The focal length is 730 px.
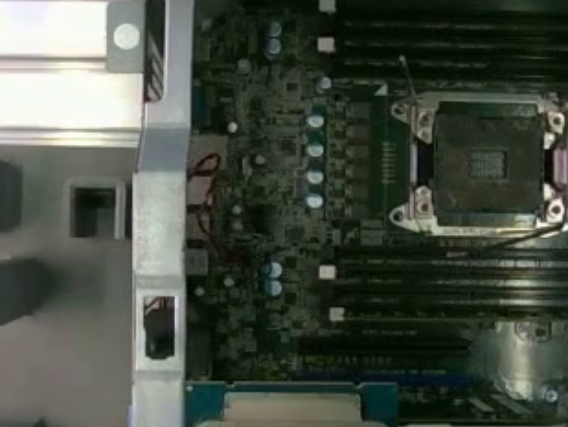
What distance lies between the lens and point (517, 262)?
15.36 inches

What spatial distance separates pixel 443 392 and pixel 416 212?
9.2 cm

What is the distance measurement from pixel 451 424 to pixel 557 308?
111mm

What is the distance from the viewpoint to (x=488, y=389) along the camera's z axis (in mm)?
378

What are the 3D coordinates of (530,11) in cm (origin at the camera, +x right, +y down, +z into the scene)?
(13.0, -10.7, 39.1)

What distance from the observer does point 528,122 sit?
15.34 inches

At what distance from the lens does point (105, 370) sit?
387 mm

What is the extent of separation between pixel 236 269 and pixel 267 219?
0.03 meters

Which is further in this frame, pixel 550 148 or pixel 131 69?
pixel 550 148

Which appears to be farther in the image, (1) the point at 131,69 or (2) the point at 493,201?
(2) the point at 493,201

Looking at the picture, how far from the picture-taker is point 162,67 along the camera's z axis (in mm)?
246

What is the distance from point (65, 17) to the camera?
395mm

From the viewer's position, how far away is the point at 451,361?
388mm

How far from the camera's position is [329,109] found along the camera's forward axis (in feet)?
1.26

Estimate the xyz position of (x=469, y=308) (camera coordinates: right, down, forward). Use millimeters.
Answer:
(98, 50, 389)

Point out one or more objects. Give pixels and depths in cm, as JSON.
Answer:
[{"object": "green motherboard", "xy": [484, 164], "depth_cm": 38.9}]

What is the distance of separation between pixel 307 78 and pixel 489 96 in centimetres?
9.7
